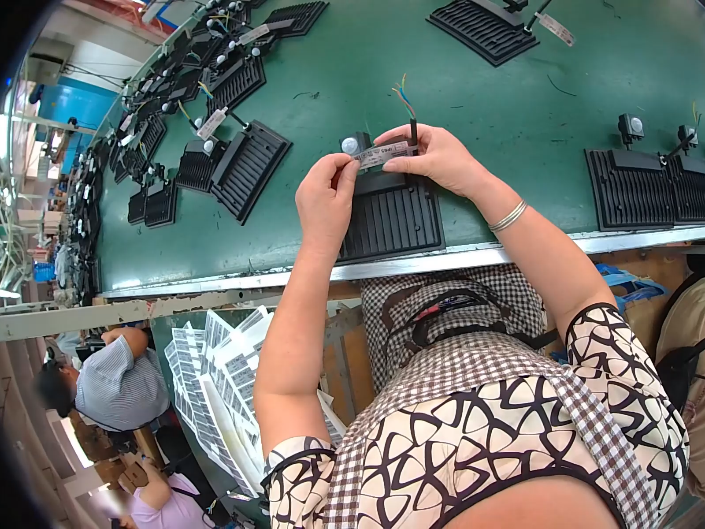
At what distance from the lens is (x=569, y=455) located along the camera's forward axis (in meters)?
0.108

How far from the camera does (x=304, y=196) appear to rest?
0.300m

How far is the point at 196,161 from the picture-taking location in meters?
0.541

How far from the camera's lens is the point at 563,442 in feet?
0.397

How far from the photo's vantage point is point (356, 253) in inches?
15.34

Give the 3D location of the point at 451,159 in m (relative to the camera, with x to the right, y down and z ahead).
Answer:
(0.107, -0.117, 0.270)

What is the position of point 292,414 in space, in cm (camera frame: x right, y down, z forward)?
(-7.2, 16.7, 26.6)

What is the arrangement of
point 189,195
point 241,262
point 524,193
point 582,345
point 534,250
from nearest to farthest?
point 582,345, point 534,250, point 524,193, point 241,262, point 189,195

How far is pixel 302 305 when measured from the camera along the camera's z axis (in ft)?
1.023

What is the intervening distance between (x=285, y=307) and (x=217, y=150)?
407 mm

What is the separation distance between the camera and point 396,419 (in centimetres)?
20.5

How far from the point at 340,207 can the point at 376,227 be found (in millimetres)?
86

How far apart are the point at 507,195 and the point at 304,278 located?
0.251 m

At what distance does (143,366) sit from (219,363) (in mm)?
654

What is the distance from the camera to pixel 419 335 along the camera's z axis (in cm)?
42.3

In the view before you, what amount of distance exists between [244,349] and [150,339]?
0.687 meters

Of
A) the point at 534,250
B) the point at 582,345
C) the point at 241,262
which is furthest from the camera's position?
the point at 241,262

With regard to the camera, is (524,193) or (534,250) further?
(524,193)

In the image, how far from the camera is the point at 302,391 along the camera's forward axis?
301mm

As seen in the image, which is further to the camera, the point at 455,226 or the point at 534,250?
the point at 455,226

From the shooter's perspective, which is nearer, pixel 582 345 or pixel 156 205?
pixel 582 345

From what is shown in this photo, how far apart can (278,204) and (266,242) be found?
2.84 inches

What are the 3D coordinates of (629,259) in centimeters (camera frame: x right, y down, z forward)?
(123.0, -2.4, 72.5)
